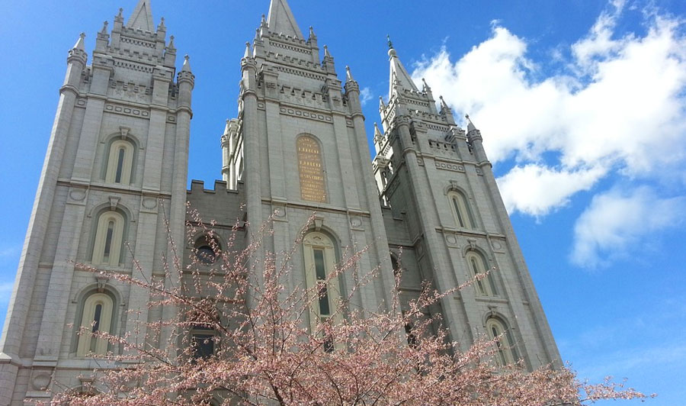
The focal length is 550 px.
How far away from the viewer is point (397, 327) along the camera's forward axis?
51.5 feet

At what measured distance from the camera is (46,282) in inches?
808

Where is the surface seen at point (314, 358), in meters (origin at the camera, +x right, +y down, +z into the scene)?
(-0.62, 3.39, 12.04)

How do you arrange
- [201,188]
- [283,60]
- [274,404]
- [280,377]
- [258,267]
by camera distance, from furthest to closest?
[283,60] > [201,188] > [258,267] > [274,404] > [280,377]

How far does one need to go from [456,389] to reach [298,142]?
64.0ft

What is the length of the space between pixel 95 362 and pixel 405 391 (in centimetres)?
1204

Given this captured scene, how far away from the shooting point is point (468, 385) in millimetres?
13945

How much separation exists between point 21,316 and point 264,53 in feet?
72.3

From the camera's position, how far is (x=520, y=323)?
2741 cm

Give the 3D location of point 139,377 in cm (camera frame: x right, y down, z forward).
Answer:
(-646, 552, 1745)

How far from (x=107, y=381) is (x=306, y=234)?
12.3 metres

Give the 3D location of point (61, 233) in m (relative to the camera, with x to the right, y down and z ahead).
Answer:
(-11.19, 1.23, 21.89)

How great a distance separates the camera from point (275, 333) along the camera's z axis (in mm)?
12555

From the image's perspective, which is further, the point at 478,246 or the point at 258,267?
the point at 478,246

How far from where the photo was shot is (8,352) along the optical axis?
1819cm

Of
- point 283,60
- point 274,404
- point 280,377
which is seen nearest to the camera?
point 280,377

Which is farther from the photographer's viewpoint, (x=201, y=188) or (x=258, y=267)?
(x=201, y=188)

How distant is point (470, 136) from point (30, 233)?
26618 millimetres

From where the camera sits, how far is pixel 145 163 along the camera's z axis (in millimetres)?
25578

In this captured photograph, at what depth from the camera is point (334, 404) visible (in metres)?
12.3

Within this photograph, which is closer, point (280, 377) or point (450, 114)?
point (280, 377)

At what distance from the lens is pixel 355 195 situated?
28.7 m

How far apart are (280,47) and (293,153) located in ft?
36.9
